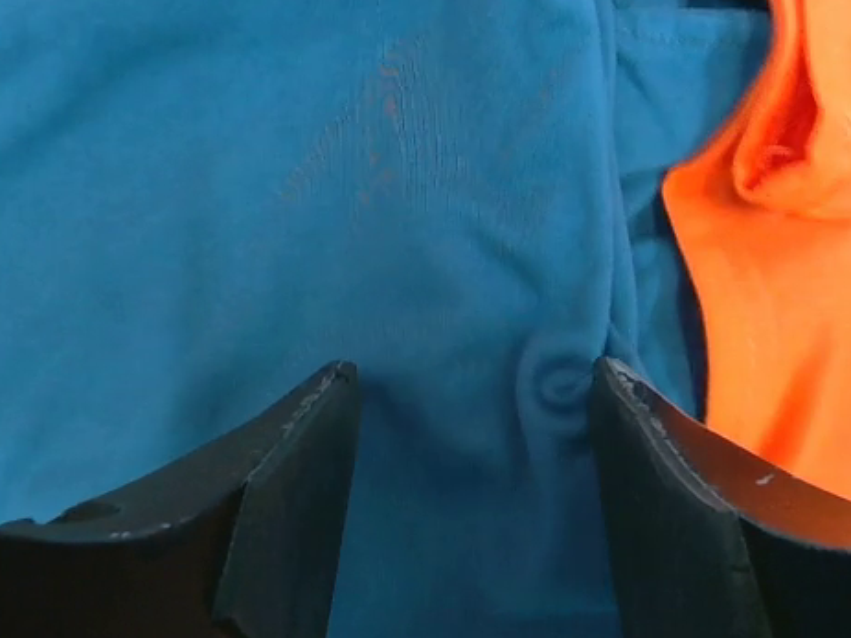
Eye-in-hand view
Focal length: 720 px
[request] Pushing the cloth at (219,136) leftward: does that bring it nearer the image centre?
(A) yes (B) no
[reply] B
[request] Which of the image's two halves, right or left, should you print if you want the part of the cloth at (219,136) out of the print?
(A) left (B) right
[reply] B
